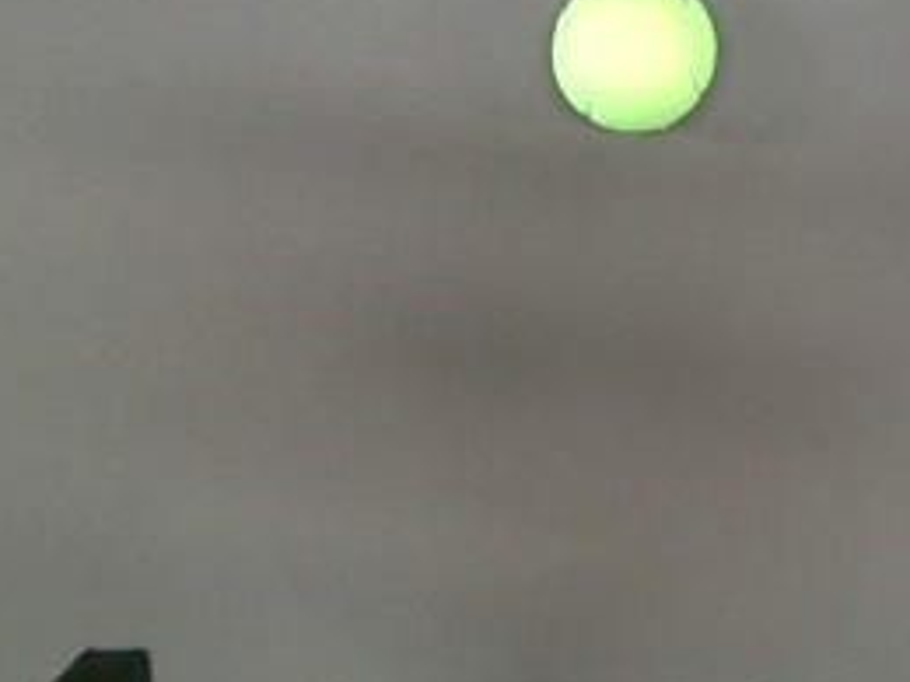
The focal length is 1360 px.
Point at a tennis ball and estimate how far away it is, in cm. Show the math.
Position in the image: (638, 47)
Edges: (554, 50), (715, 50)
Span in the image = 715 − 554 = 161 px
Physical span ≈ 6.3 cm
Distance from the camera = focal length × physical span / span in the image = 1360 × 6.3 / 161 = 53.2 cm
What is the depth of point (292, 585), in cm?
62.7
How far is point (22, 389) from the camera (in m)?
0.61
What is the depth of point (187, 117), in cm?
57.5
